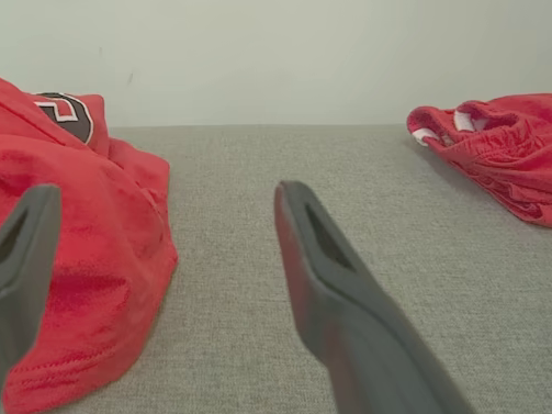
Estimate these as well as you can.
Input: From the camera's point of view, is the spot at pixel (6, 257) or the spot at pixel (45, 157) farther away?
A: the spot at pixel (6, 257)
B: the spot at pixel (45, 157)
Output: B: the spot at pixel (45, 157)
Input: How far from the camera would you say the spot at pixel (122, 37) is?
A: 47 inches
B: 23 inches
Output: B: 23 inches
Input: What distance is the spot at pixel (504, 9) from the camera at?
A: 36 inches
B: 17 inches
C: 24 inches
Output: C: 24 inches
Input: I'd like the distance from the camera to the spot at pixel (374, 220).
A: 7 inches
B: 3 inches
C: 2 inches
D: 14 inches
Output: D: 14 inches
